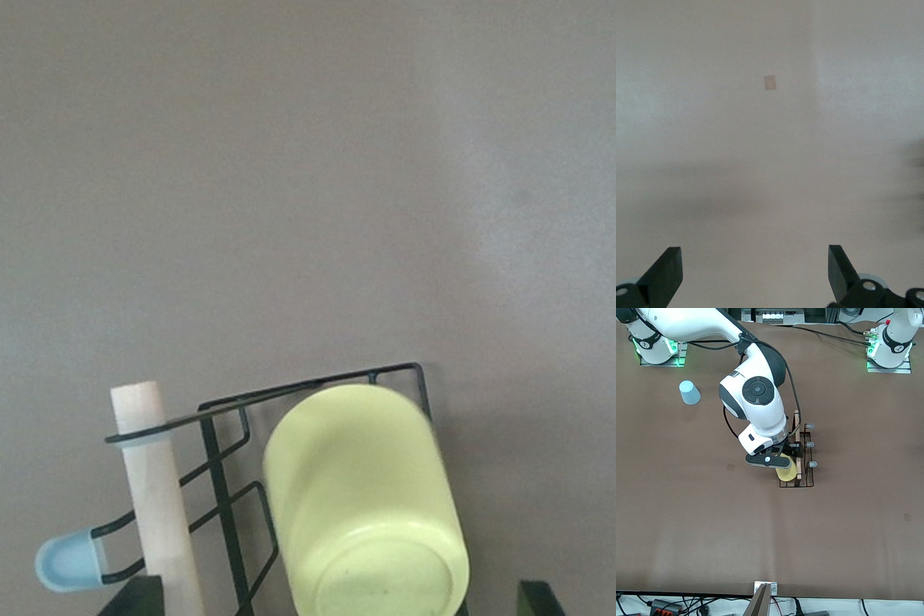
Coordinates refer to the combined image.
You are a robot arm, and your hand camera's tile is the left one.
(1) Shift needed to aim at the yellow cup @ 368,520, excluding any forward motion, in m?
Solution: 0.006 to the right, 0.015 up
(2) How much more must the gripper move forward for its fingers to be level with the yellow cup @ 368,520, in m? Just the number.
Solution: 0.015
